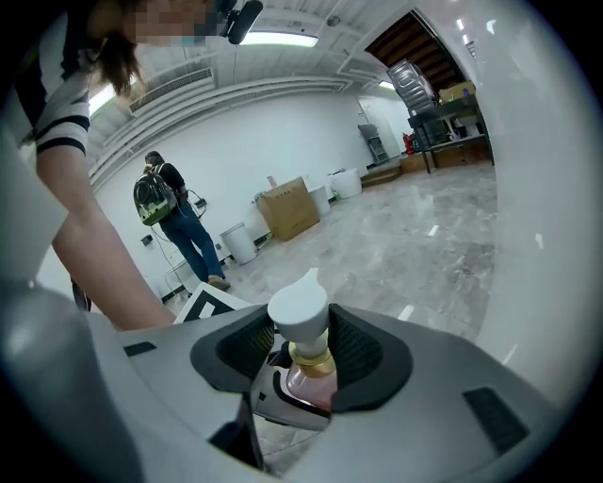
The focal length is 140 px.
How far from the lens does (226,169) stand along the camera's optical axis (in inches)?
80.23

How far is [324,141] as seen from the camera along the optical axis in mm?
2651

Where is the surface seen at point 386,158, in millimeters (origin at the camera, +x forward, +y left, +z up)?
(3121, -2193, 1984)

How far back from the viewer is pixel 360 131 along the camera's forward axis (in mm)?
2847

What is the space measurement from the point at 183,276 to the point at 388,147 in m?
5.43

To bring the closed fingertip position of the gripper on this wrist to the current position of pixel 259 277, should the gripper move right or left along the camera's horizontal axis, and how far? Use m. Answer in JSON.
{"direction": "left", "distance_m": 0.343}

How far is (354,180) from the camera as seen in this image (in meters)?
2.36

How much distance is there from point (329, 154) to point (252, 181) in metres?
1.69

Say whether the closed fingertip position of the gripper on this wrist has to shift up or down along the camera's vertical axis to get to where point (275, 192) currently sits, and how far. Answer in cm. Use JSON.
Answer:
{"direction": "up", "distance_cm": 54.5}

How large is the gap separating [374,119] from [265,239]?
4418 mm

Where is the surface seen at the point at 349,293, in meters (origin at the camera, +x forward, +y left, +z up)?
(0.562, -0.199, -0.249)

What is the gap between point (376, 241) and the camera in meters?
0.82

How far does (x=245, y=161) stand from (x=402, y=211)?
2323 mm

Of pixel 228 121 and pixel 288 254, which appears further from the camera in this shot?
pixel 228 121

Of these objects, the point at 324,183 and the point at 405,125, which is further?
the point at 405,125

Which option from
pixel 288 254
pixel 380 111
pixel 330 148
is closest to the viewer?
pixel 288 254

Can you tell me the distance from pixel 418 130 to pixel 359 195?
1.48m

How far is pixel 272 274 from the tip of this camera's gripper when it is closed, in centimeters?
104.1

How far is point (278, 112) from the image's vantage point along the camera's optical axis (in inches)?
87.29

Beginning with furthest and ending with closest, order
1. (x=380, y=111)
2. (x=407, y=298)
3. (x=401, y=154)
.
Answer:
(x=401, y=154) > (x=380, y=111) > (x=407, y=298)

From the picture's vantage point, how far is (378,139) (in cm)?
299.6

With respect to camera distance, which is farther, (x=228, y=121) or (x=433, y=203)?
(x=228, y=121)

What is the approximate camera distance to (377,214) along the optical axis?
119.2 centimetres

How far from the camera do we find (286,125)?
7.611ft

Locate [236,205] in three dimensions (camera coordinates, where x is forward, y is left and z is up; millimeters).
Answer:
(2173, 1067, 480)

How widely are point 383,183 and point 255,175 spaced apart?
2.25 m

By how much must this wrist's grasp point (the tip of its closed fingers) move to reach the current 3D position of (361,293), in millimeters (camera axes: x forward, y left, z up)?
(424, -248, -186)
